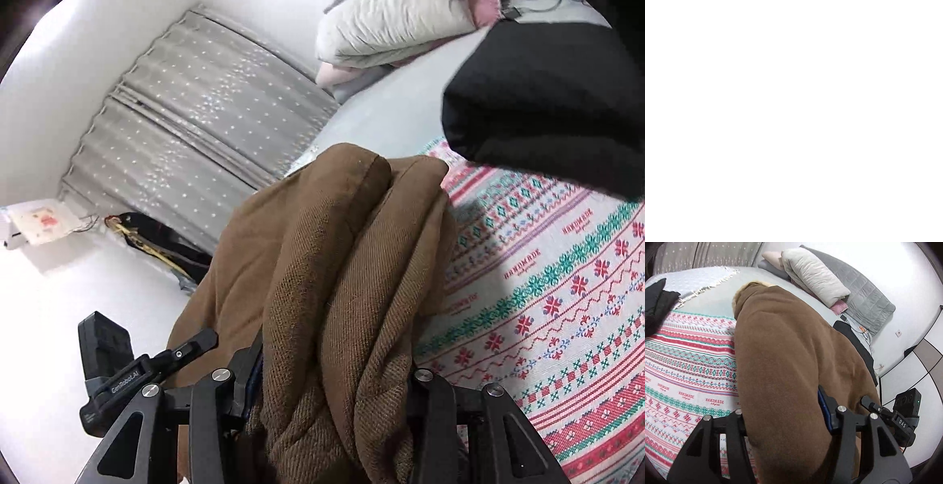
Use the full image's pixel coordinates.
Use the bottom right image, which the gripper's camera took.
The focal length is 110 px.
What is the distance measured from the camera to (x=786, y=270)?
3.373ft

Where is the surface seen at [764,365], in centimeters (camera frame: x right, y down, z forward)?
(-1.9, 0.2, 8.1)

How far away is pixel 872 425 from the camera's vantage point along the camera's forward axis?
5.4 cm

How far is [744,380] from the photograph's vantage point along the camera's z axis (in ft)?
0.261

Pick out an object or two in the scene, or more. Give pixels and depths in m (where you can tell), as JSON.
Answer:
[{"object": "large brown fleece garment", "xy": [786, 357], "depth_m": 0.086}, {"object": "black garment", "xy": [656, 303]}, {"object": "grey quilt", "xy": [868, 296], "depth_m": 1.090}, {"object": "patterned bed cover", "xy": [686, 361]}]

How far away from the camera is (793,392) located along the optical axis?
0.073m

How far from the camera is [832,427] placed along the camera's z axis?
0.214 feet

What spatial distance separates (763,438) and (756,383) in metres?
0.037

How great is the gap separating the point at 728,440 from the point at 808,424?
0.049 meters

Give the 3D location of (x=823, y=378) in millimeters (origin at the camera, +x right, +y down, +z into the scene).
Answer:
(37, 18, 125)

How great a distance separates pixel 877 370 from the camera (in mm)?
1538

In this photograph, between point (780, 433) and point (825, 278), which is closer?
point (780, 433)

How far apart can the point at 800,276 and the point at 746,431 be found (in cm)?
138.5

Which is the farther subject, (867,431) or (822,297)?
(822,297)

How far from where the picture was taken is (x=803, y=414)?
6.6 cm

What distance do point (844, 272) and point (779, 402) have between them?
1.825 m

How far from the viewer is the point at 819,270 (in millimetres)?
960

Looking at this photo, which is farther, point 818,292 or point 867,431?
point 818,292
